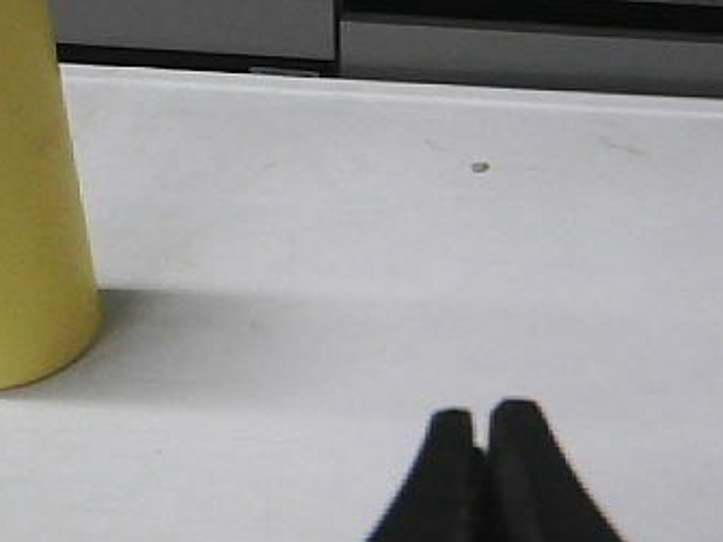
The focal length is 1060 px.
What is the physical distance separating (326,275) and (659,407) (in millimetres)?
144

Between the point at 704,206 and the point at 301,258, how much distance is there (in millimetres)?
186

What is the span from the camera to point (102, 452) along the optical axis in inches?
13.99

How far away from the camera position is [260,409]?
14.59 inches

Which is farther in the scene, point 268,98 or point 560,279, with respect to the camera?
point 268,98

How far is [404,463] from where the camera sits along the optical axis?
348 millimetres

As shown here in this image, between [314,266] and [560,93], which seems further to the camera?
[560,93]

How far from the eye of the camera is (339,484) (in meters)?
0.341

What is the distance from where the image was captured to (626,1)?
573mm

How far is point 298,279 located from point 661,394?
0.150 metres

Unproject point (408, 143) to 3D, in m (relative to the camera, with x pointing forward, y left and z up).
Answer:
(0.527, -0.023, 0.063)

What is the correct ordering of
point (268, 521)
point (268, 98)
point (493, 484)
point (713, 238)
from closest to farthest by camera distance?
point (493, 484), point (268, 521), point (713, 238), point (268, 98)

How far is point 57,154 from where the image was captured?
1.157 feet

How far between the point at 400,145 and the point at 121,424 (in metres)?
0.219

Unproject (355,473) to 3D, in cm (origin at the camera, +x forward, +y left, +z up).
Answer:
(34.5, 0.2, -6.4)

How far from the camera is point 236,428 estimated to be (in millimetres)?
363

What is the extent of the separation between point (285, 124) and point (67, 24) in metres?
0.149

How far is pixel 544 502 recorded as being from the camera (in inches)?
3.56

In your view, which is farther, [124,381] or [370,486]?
[124,381]

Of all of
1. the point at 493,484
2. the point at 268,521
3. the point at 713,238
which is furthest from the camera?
the point at 713,238

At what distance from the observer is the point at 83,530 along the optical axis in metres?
0.330

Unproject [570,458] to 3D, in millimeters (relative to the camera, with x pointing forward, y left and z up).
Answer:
(347, -68, -61)

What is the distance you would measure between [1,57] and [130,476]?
0.132 m
